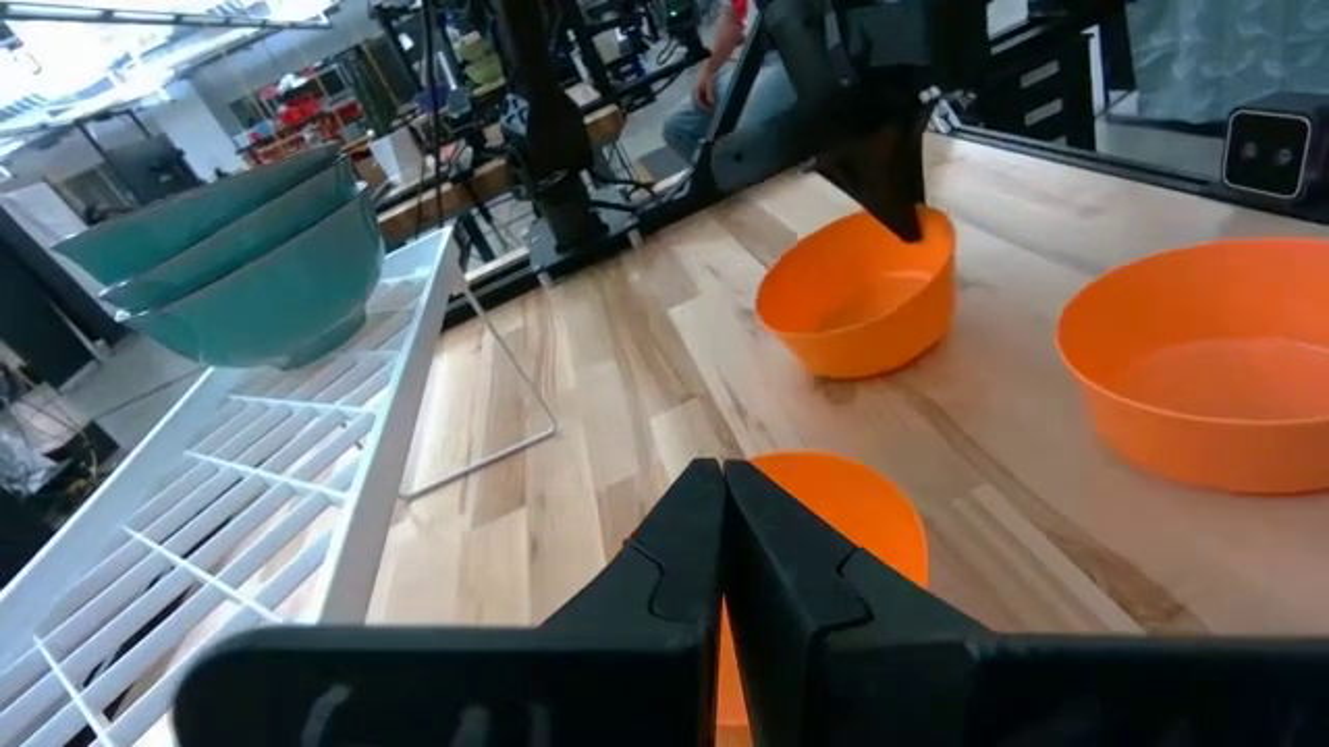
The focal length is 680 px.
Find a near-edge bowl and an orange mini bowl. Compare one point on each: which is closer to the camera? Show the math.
Near-edge bowl: pixel (279, 312), depth ≈ 27.2 cm
Orange mini bowl: pixel (856, 293), depth ≈ 44.6 cm
Compare the depths: 27.2 < 44.6
Closer to the camera: near-edge bowl
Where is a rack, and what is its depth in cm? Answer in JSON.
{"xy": [223, 540], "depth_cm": 19.5}
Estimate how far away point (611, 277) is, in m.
0.687
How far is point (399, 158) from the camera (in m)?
2.226
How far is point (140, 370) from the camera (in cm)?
470.7
